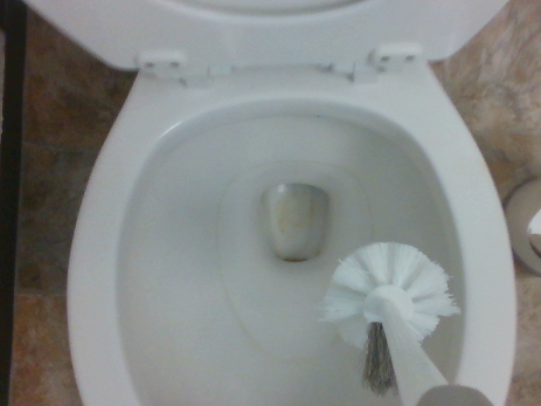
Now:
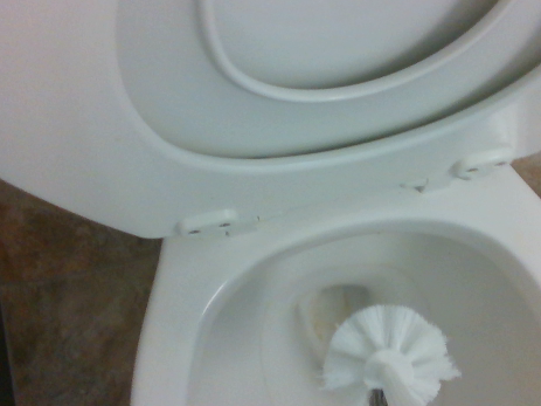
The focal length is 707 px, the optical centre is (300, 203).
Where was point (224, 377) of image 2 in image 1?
[173, 219]
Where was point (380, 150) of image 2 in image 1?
[301, 16]
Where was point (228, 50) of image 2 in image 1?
out of view
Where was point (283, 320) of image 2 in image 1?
[245, 202]
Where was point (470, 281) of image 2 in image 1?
[399, 186]
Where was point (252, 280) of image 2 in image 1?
[211, 142]
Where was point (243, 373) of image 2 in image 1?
[194, 226]
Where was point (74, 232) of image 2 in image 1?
[96, 111]
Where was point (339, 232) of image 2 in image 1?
[280, 104]
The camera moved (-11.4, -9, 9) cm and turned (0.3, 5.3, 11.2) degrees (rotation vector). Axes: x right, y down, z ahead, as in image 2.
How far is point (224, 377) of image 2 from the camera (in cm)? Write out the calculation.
In image 1: (173, 219)
Lens distortion: small
Corrected for the turn = (173, 219) rotated by (-0.3, -5.3, -11.2) degrees = (111, 254)
Disparity in y = 254 - 377 = -123 px
Pixels from centre = 254 - 203 = 51 px
Depth = (focal length · move down - pixels from centre · move ahead) / disparity = (707 · (-9) - 51 · 9) / (-123) = (-6363 - 459) / (-123) = -6822 / (-123) = 55.5 cm
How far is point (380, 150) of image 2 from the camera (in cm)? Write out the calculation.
In image 1: (301, 16)
Lens distortion: small
Corrected for the turn = (301, 16) rotated by (-0.3, -5.3, -11.2) degrees = (200, 29)
Disparity in x = 200 - 380 = -180 px
Pixels from centre = 200 - 300 = -100 px
Depth = (focal length · move right - pixels from centre · move ahead) / disparity = (707 · (-11.4) - (-100) · 9) / (-180) = (-8059.8 - (-900)) / (-180) = -7159.8 / (-180) = 39.8 cm
